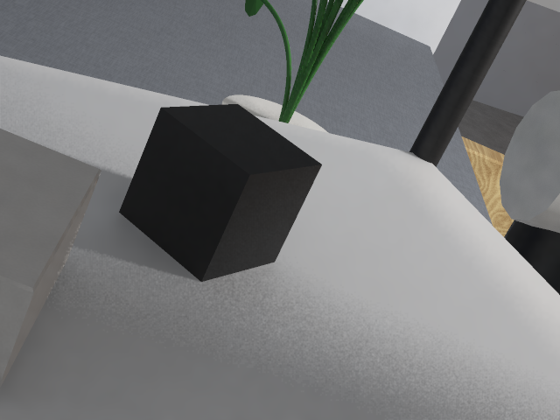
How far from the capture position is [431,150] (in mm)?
599

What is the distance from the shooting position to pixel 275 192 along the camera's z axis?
0.371 metres

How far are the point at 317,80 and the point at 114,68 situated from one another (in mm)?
344

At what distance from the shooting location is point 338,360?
1.181 feet

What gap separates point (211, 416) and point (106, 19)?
91.5cm

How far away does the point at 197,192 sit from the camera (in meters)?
0.364

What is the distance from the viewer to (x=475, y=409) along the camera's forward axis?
1.214 feet

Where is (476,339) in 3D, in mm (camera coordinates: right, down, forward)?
(83, 55, 421)

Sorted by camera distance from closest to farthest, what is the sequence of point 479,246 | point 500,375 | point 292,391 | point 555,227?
1. point 292,391
2. point 500,375
3. point 479,246
4. point 555,227

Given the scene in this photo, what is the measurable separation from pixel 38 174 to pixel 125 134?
15.1 centimetres

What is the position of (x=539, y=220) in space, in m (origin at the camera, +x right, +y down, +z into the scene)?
(0.178, 0.007, 0.682)

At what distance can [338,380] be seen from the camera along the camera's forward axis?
1.142ft

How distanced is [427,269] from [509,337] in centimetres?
5.0

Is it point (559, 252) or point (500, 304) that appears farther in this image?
point (559, 252)

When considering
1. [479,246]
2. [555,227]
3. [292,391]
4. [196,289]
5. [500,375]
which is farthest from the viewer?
[555,227]

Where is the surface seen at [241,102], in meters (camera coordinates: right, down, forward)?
(-0.031, -0.087, 0.805)

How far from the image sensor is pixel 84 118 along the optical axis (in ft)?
1.478

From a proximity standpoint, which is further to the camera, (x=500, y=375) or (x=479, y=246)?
(x=479, y=246)

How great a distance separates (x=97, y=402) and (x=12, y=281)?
5.2 centimetres

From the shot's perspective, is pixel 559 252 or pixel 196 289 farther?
pixel 559 252

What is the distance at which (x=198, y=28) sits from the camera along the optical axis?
1273 millimetres

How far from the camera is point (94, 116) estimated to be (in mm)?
457

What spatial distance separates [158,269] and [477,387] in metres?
0.131
